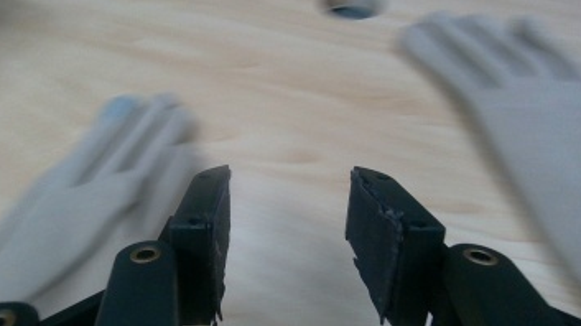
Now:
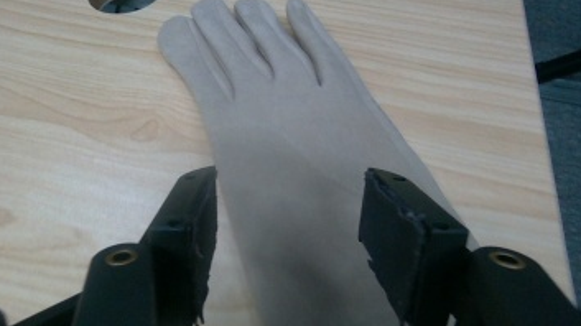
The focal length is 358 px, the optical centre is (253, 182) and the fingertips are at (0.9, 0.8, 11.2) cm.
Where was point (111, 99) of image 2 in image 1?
[366, 82]
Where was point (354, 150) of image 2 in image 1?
out of view
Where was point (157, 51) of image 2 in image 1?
[398, 50]
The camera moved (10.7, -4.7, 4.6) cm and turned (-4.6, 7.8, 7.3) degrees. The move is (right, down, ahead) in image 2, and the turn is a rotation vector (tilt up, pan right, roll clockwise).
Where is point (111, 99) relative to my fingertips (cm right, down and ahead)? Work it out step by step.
Match in image 1: (366, 82)
Lens distortion: small
With the camera's turn undone = (366, 82) rotated by (4.6, -7.8, -7.3) degrees = (302, 43)
Disparity in x = 302 - 111 = 191 px
Pixels from centre = 302 - 253 = 49 px
Depth = (focal length * move right - pixels from centre * move ahead) / disparity = (358 * 10.7 - 49 * 4.6) / 191 = (3830.6 - 225.4) / 191 = 3605.2 / 191 = 18.9 cm
Right of the camera = (x - centre x) * depth / focal length = (111 - 253) * 18.9 / 358 = -7.5 cm
Down from the camera = (y - centre y) * depth / focal length = (99 - 182) * 18.9 / 358 = -4.4 cm
Offset = (right, down, depth) - fingertips = (-7.5, -4.4, 18.9) - (0.9, 0.8, 11.2) = (-8.4, -5.2, 7.7) cm
If I closed now, would that point be between the fingertips? no
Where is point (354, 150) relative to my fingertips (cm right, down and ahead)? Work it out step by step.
Match in image 1: out of view, so can't triangulate
Depth ≈ 14.5 cm
Right of the camera = (x - centre x) * depth / focal length = (354 - 253) * 14.5 / 358 = 4.1 cm
Down from the camera = (y - centre y) * depth / focal length = (150 - 182) * 14.5 / 358 = -1.3 cm
Offset = (right, down, depth) - fingertips = (4.1, -1.3, 14.5) - (0.9, 0.8, 11.2) = (3.2, -2.1, 3.3) cm
If I closed now, would that point be between the fingertips? no
